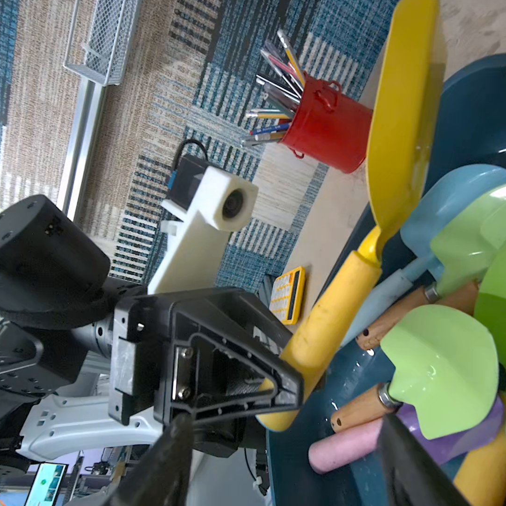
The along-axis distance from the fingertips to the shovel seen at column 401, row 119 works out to 0.076m.
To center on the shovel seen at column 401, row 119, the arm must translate right.
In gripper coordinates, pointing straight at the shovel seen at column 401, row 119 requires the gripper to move up.
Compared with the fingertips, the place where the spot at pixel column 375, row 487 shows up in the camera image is lower.
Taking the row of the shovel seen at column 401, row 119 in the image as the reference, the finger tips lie below it.
